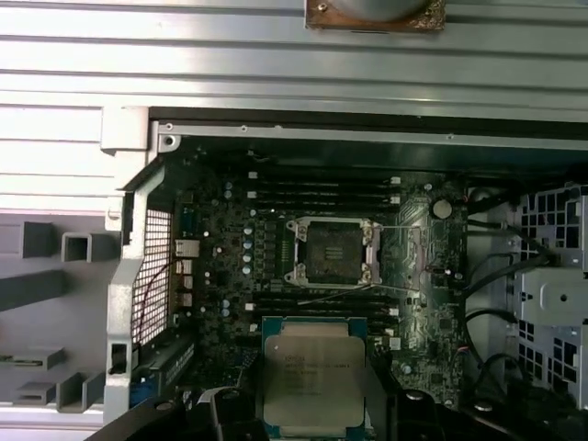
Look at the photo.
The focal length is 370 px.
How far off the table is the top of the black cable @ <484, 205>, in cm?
It reaches 6.3 cm.
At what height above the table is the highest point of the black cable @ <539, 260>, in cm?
It reaches 8.5 cm.
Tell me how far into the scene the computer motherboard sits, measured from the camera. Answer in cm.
38.8 cm from the camera.
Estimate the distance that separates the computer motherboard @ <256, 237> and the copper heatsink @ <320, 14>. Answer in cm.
Just about 26.0 cm.
